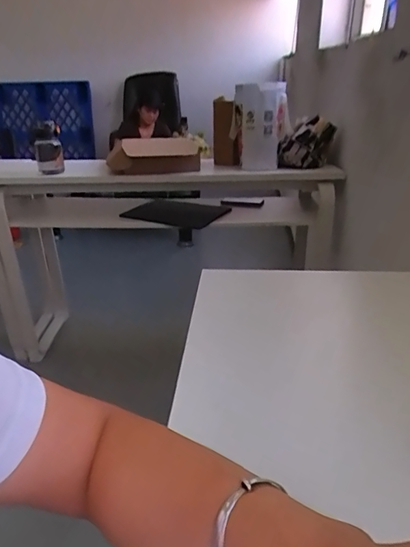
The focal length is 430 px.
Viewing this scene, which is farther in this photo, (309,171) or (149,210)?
(149,210)

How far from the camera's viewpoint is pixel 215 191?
159.1 cm

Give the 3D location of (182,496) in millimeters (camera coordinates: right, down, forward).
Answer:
(-14, 141, 272)

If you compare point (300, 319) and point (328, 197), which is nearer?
point (300, 319)

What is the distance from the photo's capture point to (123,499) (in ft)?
0.946

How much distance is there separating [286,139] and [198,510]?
1.303m

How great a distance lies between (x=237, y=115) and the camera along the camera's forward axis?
1379 mm

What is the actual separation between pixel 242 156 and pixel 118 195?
53.5 cm

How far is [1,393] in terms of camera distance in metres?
0.275

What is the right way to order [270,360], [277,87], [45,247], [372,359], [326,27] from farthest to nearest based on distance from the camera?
[45,247] > [326,27] > [277,87] > [270,360] > [372,359]

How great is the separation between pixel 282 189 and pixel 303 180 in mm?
102

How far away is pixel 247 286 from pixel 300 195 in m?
0.960

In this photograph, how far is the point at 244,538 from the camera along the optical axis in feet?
0.752

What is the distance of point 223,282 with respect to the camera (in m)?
0.742

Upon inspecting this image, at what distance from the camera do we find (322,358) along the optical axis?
71.3cm

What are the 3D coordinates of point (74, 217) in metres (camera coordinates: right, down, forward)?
(-0.516, -0.224, 1.702)

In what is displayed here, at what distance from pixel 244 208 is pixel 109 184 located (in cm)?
49.5

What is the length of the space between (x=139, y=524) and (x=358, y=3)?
1.620 meters

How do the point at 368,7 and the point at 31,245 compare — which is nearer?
the point at 368,7

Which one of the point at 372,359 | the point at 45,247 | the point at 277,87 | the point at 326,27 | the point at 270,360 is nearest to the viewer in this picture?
the point at 372,359

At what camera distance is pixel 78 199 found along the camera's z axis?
1.727 metres

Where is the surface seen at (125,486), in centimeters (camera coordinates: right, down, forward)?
(-5.4, 14.4, 29.0)

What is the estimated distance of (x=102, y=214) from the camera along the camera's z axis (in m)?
1.685
